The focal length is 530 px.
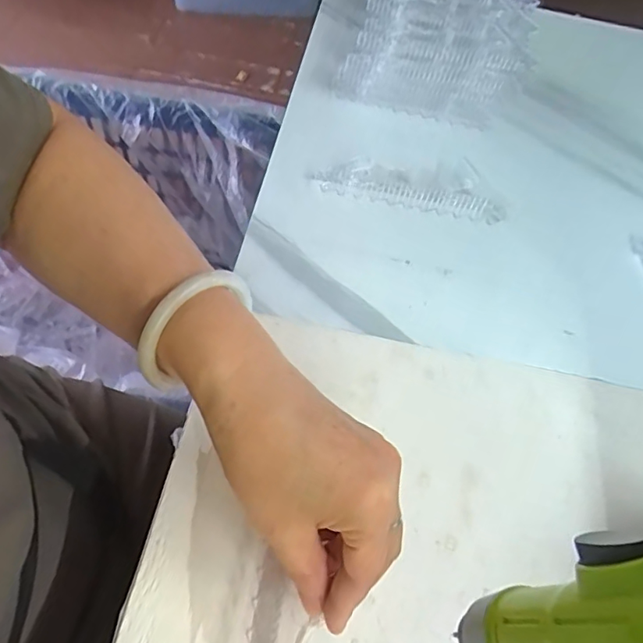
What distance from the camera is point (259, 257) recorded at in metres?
0.425

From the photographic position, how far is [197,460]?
329 mm

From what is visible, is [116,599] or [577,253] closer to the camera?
[116,599]

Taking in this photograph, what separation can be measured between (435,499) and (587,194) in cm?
32.6

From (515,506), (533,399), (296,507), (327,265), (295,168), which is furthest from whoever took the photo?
(295,168)

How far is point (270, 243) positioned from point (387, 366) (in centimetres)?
13.9

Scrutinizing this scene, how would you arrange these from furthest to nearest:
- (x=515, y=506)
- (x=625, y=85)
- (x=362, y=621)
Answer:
(x=625, y=85)
(x=515, y=506)
(x=362, y=621)

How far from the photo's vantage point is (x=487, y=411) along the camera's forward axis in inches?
14.57

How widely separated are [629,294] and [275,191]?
0.309m

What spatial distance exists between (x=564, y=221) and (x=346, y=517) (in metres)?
0.351

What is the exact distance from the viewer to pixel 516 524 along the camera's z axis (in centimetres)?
33.1

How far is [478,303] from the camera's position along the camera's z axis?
41.6 centimetres

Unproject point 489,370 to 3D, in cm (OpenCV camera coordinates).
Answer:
(12.2, 3.6, 38.7)

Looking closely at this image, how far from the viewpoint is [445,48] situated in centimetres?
48.8

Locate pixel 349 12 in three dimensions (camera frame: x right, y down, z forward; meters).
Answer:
(0.034, -0.367, 0.631)

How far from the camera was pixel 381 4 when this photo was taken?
52.8cm

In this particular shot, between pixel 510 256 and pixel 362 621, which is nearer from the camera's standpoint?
pixel 362 621

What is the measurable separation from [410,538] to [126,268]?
223 millimetres

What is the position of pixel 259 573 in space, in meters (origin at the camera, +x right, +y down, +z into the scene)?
(-0.035, 0.141, 0.298)

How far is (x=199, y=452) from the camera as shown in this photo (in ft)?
1.090

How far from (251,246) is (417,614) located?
0.281 metres

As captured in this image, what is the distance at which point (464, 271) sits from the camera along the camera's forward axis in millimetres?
430

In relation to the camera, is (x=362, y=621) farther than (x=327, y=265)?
No
